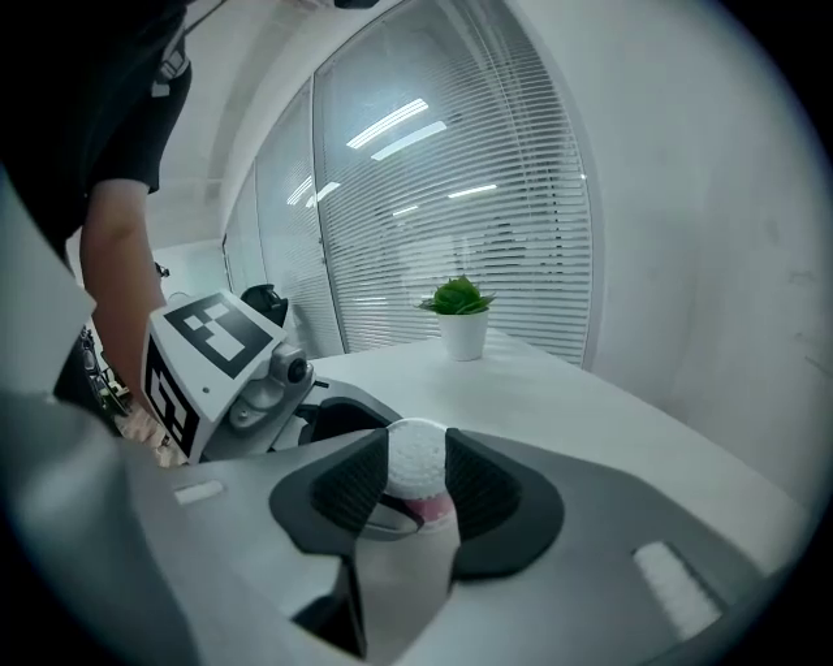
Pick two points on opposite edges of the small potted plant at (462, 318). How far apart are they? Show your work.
True span ~ 11.6 cm
Endpoints: (441, 333), (492, 300)
Apparent span = sqrt((492 - 441)**2 + (333 - 300)**2) = 61 px
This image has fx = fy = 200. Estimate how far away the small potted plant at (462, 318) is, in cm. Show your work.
Distance = focal length * true span / apparent span = 200 * 11.6 / 61 = 38.0 cm
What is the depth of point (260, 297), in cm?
109.2
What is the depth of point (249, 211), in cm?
164.3
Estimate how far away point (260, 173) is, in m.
1.279
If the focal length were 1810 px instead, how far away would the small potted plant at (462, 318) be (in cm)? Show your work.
Distance = focal length * true span / apparent span = 1810 * 11.6 / 61 = 344.2 cm
